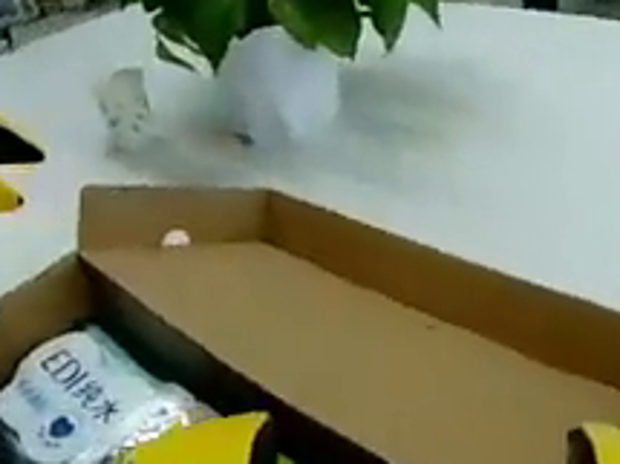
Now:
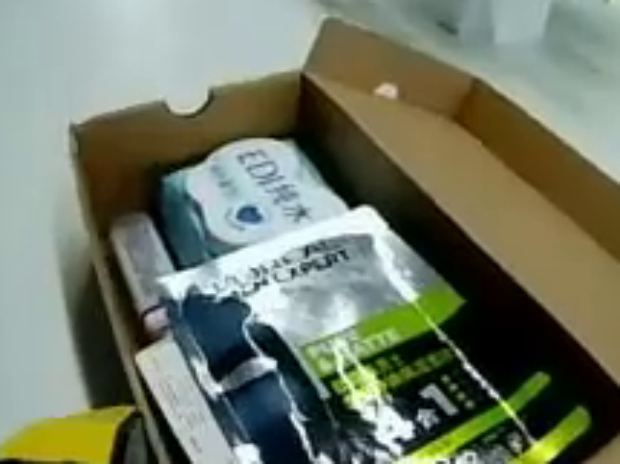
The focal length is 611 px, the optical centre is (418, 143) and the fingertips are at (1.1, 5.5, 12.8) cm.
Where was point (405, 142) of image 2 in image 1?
[192, 296]
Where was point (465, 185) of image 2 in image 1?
[271, 320]
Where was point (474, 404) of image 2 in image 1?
out of view
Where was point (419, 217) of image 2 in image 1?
[220, 380]
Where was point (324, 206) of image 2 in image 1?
[130, 394]
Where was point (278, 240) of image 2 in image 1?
[92, 448]
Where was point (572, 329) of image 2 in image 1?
out of view
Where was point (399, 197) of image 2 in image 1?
[196, 363]
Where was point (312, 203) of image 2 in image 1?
[118, 394]
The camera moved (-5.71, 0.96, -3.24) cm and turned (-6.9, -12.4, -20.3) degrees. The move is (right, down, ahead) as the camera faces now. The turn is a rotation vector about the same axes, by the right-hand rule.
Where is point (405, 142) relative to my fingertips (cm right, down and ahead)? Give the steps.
Same point in image 1: (192, 296)
Lens distortion: too large to triangulate
Depth ≈ 35.3 cm
Right of the camera = (x − centre x) × depth ÷ focal length = (405 − 418) × 35.3 ÷ 611 = -0.8 cm
Down from the camera = (y − centre y) × depth ÷ focal length = (142 − 143) × 35.3 ÷ 611 = -0.1 cm
From the fingertips = (right, down, depth) − fingertips = (-0.8, -0.1, 35.3) − (1.1, 5.5, 12.8) = (-1.9, -5.6, 22.5) cm
Between the fingers? no
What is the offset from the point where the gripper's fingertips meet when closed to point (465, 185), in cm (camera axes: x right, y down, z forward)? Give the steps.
Same point in image 1: (271, 320)
Lens distortion: too large to triangulate
Depth ≈ 34.9 cm
Right of the camera = (x − centre x) × depth ÷ focal length = (465 − 418) × 34.9 ÷ 611 = 2.7 cm
Down from the camera = (y − centre y) × depth ÷ focal length = (185 − 143) × 34.9 ÷ 611 = 2.4 cm
From the fingertips = (right, down, depth) − fingertips = (2.7, 2.4, 34.9) − (1.1, 5.5, 12.8) = (1.6, -3.1, 22.1) cm
Between the fingers? no
